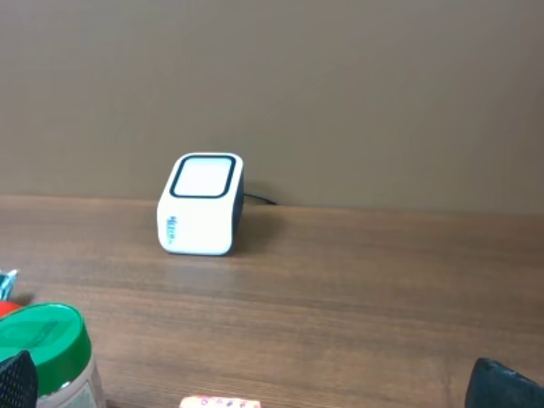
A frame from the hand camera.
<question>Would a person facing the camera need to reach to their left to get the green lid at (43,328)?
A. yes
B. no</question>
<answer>B</answer>
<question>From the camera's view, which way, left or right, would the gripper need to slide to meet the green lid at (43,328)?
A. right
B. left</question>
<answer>B</answer>
